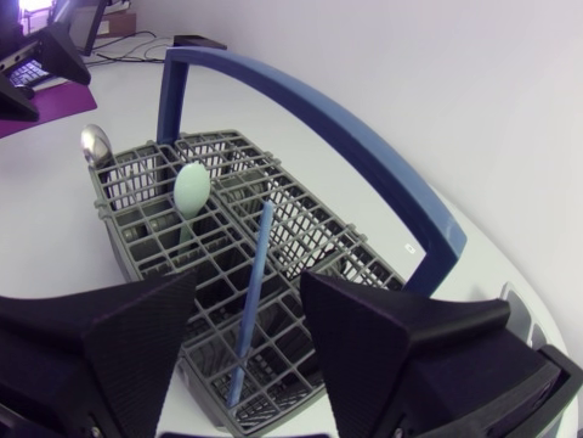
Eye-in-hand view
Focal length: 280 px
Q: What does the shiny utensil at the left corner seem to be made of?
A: Metal
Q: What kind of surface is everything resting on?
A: A white tabletop
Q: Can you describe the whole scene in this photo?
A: A grey cutlery basket with a blue handle sits between the dark fingers of a gripper. A shiny silver utensil, a pale green spoon-like utensil and a thin blue utensil stand in its grid. Part of a keyboard, some cables and a purple mat can be seen in the background.
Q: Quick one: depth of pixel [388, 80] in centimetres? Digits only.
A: 58.7
